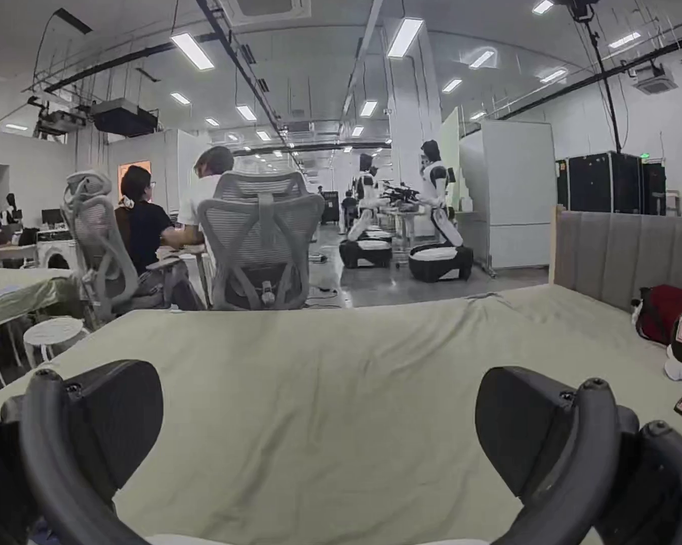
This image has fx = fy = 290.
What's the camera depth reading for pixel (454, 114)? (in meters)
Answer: approximately 3.24 metres
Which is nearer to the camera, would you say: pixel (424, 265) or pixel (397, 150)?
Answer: pixel (424, 265)
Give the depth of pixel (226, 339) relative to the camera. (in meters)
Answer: approximately 0.87 metres
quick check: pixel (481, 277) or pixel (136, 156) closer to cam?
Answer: pixel (481, 277)
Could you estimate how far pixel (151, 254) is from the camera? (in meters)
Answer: approximately 1.44 metres
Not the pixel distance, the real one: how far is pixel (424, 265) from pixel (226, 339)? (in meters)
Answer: approximately 2.48 metres
